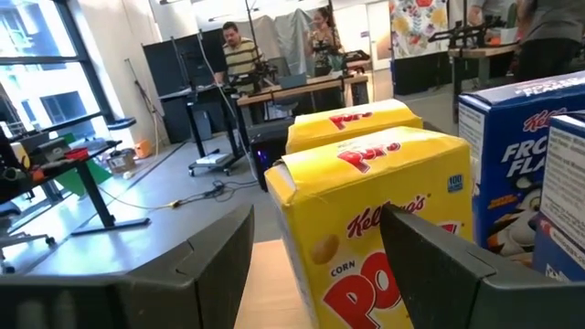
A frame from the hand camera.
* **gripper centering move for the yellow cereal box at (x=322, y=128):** Right by 0.2 in; up by 0.8 in.
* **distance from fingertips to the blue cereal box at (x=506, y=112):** 4.7 in.
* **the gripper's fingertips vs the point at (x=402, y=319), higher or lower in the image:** Higher.
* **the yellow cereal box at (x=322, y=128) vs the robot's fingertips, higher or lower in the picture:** Higher.
